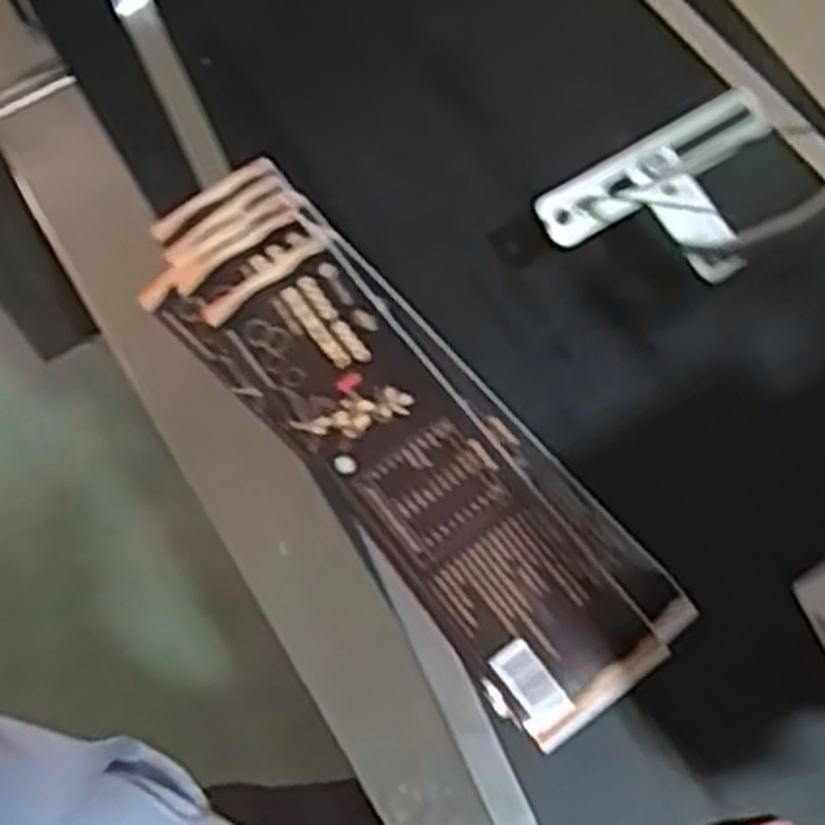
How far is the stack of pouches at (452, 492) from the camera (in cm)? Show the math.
Edges: (171, 211), (627, 690)
True size ≈ 28.4 cm
Size in the image = √((627 - 171)² + (690 - 211)²) = 661 px
Focal length ≈ 1110 px
Distance from the camera = focal length × true size / size in the image = 1110 × 28.4 / 661 = 47.7 cm
